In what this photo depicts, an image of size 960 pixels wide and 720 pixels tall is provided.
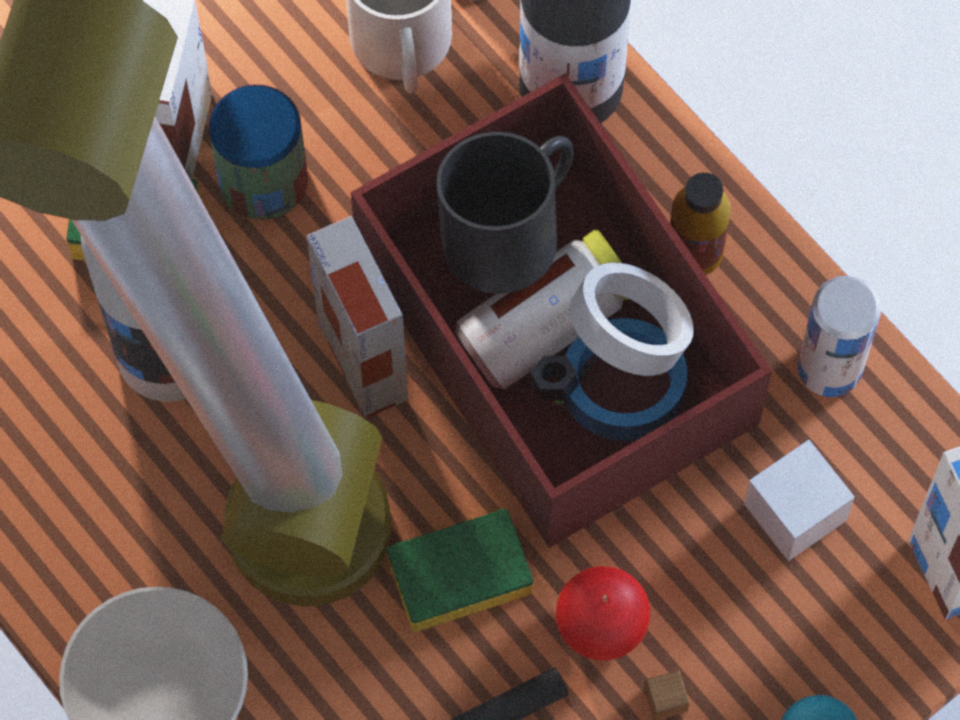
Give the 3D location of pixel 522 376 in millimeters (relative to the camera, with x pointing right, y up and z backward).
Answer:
(34, -13, -2479)

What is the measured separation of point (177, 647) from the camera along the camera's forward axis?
2.432m

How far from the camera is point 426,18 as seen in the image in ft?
8.300

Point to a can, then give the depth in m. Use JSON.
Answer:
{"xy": [838, 336], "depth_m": 2.390}

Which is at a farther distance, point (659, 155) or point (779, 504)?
point (659, 155)

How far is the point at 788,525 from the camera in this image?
241.1 cm

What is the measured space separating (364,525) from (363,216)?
0.244 metres

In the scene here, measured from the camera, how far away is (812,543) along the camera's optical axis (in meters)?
2.463

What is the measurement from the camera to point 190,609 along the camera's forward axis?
2.422 m

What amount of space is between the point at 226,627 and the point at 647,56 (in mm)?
1227

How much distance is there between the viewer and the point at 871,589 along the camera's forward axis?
8.046ft

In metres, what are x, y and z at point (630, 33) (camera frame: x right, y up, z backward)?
(0.167, 0.363, -3.451)

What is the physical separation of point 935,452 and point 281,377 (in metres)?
0.609

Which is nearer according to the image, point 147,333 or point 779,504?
point 147,333

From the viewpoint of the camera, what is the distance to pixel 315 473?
7.500 feet

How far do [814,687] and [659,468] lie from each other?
0.209 meters

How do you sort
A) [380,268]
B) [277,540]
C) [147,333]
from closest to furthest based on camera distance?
[147,333]
[277,540]
[380,268]

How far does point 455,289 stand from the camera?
100.15 inches

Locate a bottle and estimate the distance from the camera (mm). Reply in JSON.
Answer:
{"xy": [702, 219], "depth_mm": 2460}
